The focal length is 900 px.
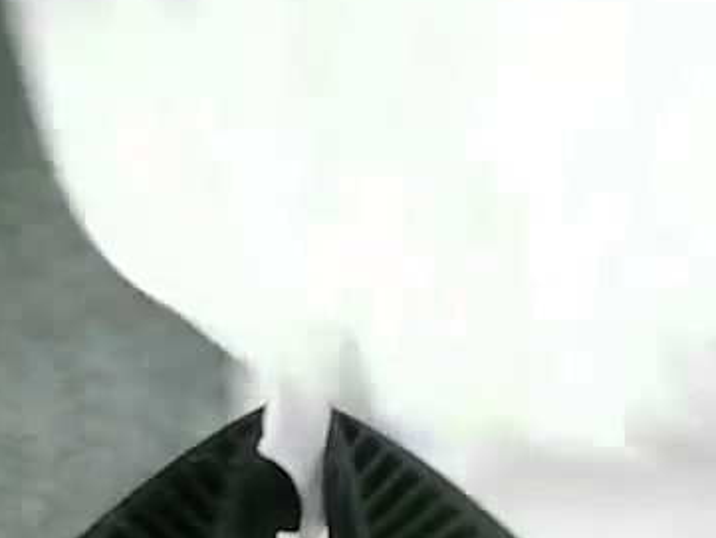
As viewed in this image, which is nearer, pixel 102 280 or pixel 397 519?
pixel 397 519

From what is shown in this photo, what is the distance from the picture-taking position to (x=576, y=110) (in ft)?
0.481

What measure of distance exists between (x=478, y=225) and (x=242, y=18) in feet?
0.164

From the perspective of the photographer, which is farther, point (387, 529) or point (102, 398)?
point (102, 398)

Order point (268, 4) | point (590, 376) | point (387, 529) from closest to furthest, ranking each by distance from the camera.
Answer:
point (387, 529)
point (268, 4)
point (590, 376)

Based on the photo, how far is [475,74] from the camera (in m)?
0.145

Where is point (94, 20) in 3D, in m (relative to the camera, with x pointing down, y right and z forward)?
(-0.037, -0.040, 0.138)

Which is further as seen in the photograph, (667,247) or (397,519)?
(667,247)

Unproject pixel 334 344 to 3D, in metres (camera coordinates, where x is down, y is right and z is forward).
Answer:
(0.013, -0.004, 0.157)

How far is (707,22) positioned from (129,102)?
8.9 cm

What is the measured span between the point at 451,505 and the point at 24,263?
85mm

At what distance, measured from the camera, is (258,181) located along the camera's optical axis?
0.149 meters

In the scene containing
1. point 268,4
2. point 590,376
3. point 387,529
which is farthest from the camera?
point 590,376

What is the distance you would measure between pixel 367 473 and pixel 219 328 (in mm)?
49

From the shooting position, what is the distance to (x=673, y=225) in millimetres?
152

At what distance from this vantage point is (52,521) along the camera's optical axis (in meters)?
0.170

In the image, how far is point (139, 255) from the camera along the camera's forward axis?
0.499 ft

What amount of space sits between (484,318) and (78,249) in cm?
7.0

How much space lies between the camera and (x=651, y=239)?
0.501 feet

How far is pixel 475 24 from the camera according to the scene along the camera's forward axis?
0.142m

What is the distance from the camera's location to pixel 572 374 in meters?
0.161

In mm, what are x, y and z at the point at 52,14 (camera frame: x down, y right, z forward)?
(-38, -46, 138)

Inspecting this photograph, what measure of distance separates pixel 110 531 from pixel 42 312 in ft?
0.204
